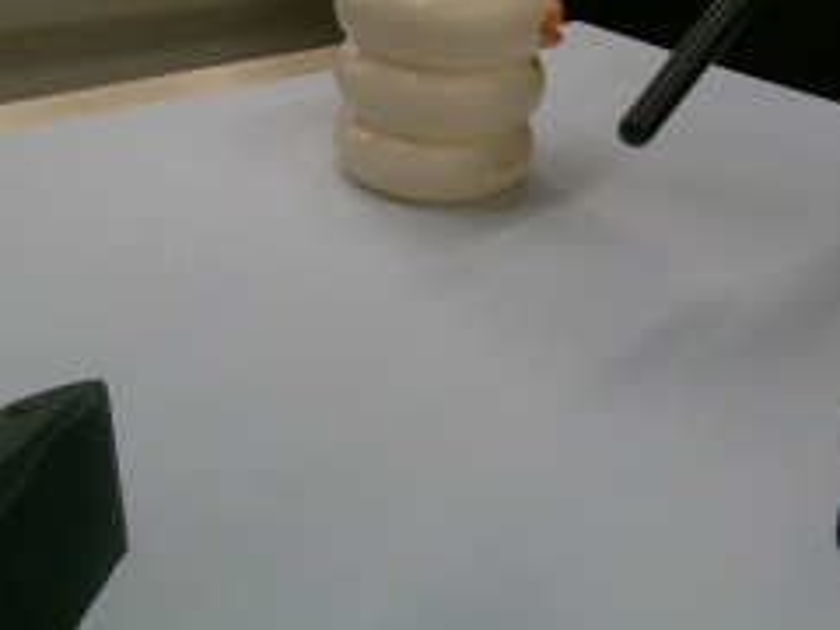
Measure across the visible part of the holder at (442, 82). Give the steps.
Real size ≈ 9.6 cm
Opposite edges: (337, 77), (544, 68)
Size in pixels = √((544 - 337)² + (77 - 68)²) = 207 px
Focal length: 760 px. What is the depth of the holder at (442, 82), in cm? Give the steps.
Depth = focal length · real size / size in pixels = 760 · 9.6 / 207 = 35.2 cm
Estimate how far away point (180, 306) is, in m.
0.291
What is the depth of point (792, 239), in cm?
36.9
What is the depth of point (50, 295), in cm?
29.0
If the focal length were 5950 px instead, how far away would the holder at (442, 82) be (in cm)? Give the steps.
Depth = focal length · real size / size in pixels = 5950 · 9.6 / 207 = 275.9 cm
